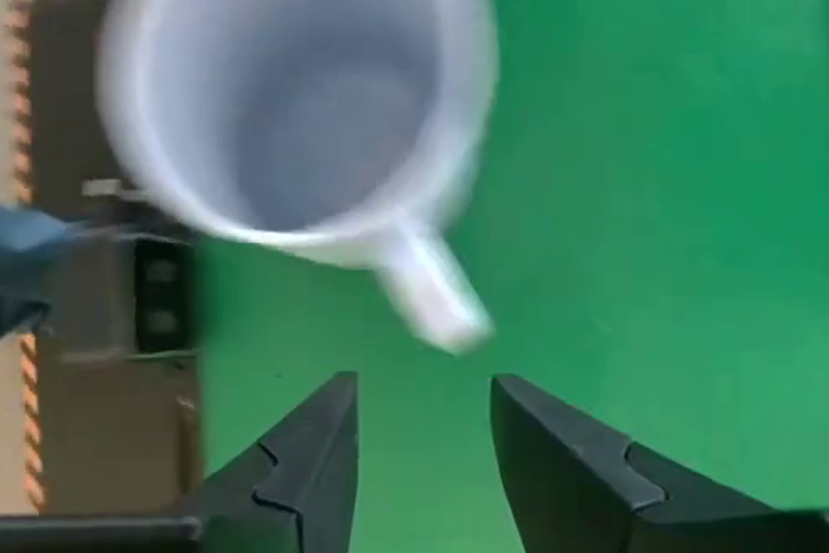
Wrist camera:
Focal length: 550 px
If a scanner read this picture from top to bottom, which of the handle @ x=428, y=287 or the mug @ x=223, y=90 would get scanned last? the handle
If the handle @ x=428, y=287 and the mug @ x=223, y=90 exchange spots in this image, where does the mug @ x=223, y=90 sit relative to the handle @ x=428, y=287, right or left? right
